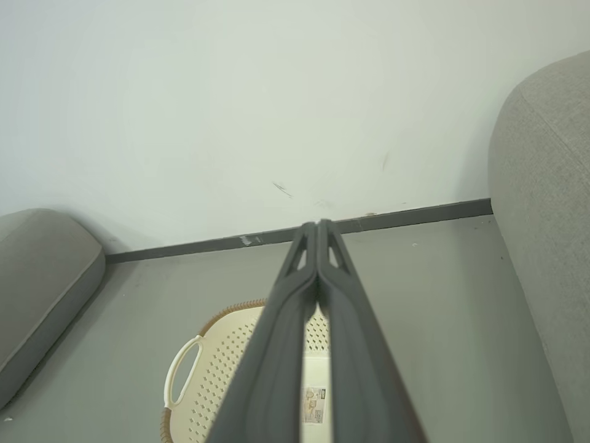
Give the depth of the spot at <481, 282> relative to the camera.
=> approximately 56.3 centimeters
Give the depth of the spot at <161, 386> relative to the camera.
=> approximately 68.5 centimeters
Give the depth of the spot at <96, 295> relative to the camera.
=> approximately 109.0 centimeters
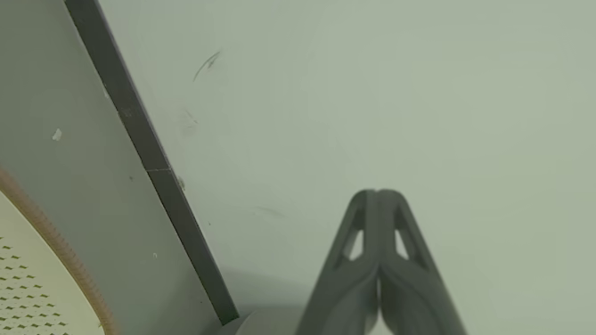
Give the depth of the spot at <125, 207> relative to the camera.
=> approximately 73.9 centimeters
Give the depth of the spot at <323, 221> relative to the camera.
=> approximately 74.2 centimeters
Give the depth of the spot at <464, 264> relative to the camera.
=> approximately 70.3 centimeters
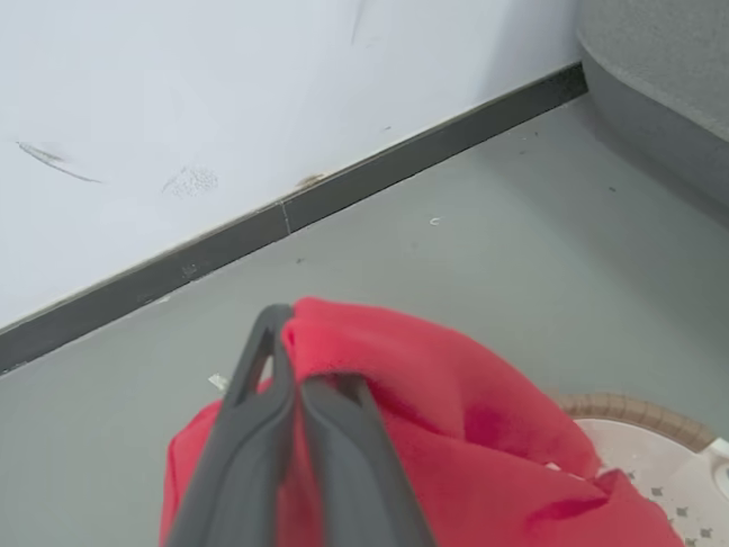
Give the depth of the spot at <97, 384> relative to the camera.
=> approximately 46.3 centimeters
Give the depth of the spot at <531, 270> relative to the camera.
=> approximately 50.1 centimeters
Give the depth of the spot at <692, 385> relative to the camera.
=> approximately 42.6 centimeters
